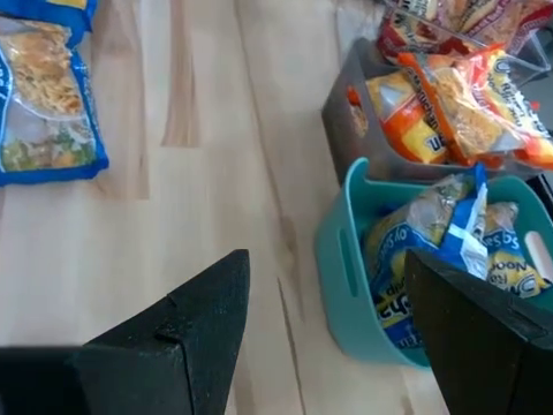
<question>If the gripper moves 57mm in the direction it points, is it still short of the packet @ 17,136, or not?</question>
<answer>Yep.</answer>
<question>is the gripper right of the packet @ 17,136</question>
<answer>Yep.</answer>
